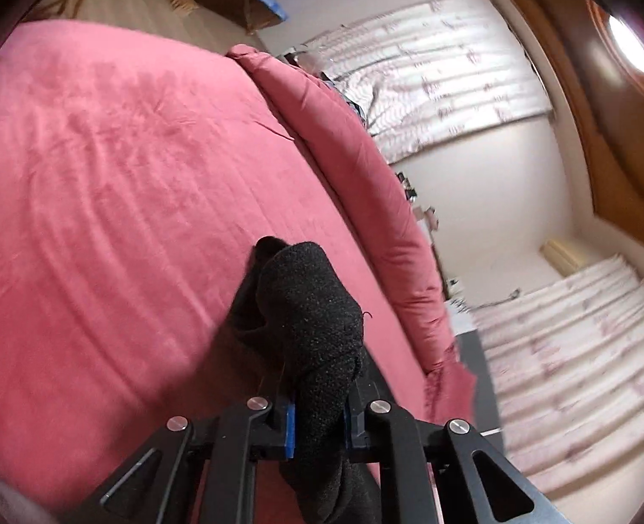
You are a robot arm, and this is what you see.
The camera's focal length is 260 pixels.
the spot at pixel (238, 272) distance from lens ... 12.1 inches
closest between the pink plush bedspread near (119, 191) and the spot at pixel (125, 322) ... The spot at pixel (125, 322)
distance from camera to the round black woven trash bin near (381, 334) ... Not found
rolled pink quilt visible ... Yes
